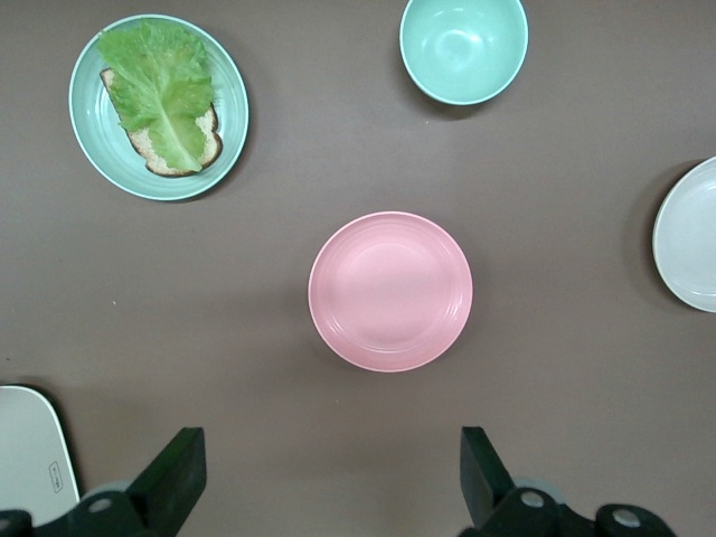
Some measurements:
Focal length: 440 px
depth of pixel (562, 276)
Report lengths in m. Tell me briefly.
Roughly 0.545 m from the viewpoint.
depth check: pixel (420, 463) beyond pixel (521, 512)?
yes
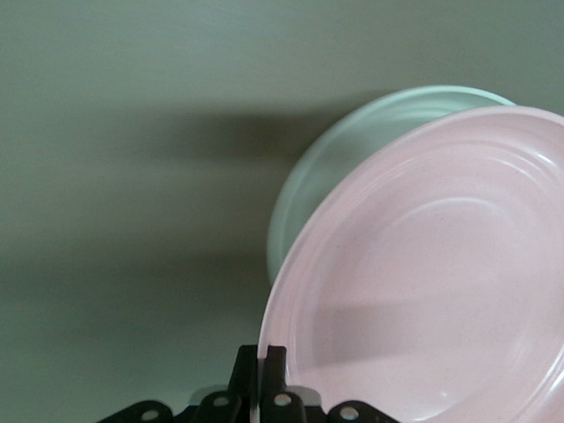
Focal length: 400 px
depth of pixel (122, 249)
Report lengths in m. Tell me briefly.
Roughly 0.256 m from the viewpoint.
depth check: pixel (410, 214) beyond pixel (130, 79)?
no
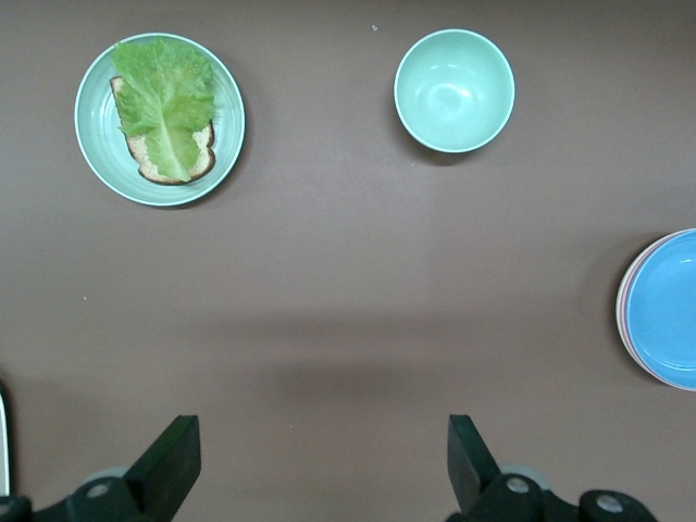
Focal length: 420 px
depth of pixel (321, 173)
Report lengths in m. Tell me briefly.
Roughly 0.522 m from the viewpoint.
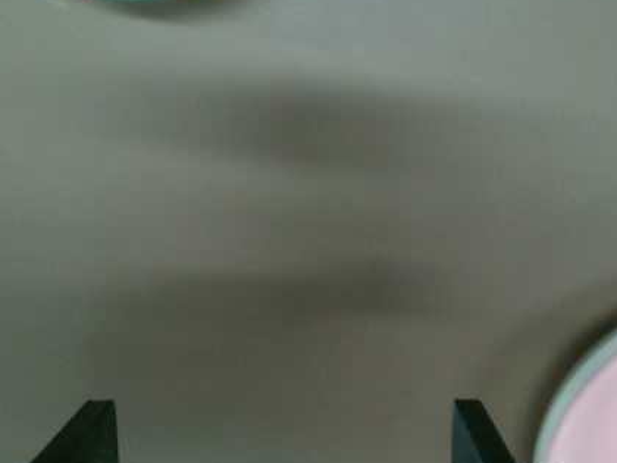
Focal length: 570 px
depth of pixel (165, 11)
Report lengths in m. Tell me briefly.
Roughly 0.245 m from the viewpoint.
